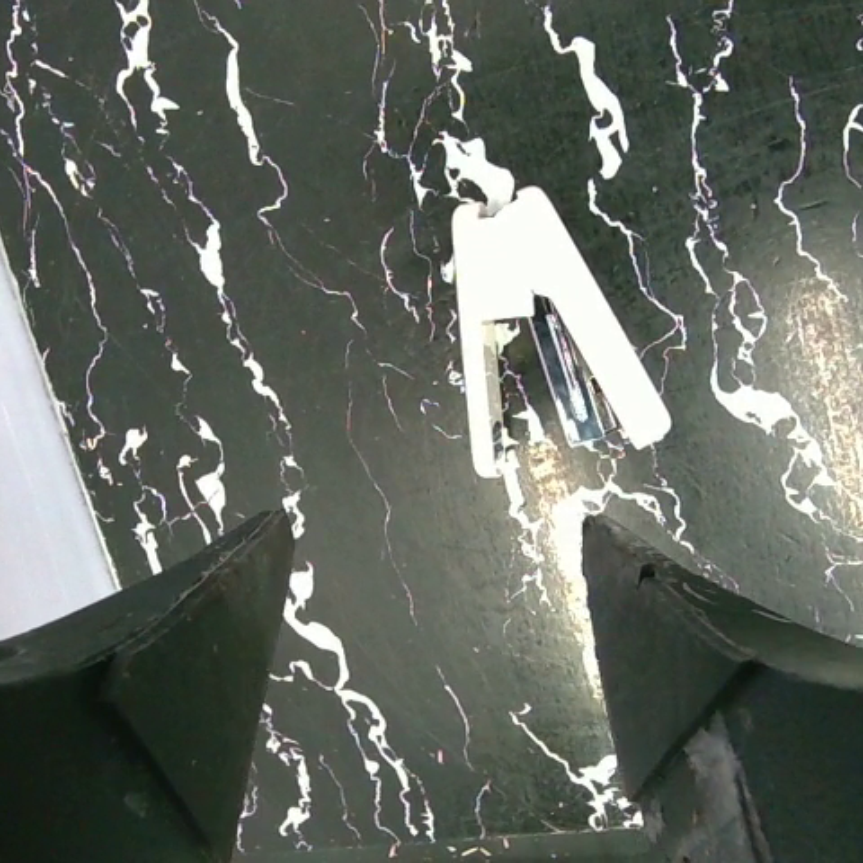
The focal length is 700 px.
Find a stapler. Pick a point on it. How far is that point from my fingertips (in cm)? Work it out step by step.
Where the fingertips would meet: pixel (432, 529), depth ≈ 14.9 cm
Stapler: pixel (520, 268), depth ≈ 25.5 cm
Ahead = object depth − fingertip depth = 25.5 − 14.9 = 10.6 cm
Right of the fingertips ≈ 3.1 cm
Down from the fingertips ≈ -8.1 cm
Distance = √(ahead² + right² + down²) = √(10.6² + 3.1² + (-8.1)²) = 13.7 cm
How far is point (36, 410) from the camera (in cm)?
35.9
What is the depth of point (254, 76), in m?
0.297
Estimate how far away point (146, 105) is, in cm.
31.2
